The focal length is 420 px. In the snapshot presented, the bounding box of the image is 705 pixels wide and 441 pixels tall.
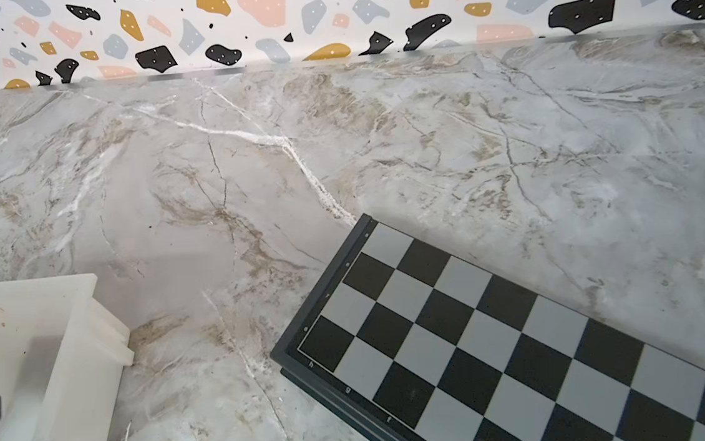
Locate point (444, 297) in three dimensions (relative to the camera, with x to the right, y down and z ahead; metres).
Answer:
(0.056, 0.047, 0.290)

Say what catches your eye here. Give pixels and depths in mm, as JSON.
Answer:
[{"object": "board", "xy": [520, 364], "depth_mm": 266}]

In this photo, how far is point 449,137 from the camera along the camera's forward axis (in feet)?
1.360

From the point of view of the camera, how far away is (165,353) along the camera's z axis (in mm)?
315

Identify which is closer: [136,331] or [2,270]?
[136,331]

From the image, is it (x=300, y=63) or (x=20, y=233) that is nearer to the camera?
(x=20, y=233)

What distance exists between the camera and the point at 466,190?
0.381m

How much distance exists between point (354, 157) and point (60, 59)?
0.467 meters

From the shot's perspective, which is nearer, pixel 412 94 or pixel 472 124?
pixel 472 124

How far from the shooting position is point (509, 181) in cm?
38.2

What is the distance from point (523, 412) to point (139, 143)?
0.435 meters

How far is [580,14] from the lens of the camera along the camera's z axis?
19.12 inches

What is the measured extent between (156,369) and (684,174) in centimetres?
42.7

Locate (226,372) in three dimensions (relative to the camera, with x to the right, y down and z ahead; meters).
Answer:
(-0.097, 0.108, 0.305)

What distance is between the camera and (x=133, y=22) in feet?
1.632

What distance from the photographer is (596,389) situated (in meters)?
0.257

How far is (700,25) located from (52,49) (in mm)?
744

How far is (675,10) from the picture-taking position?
1.582ft
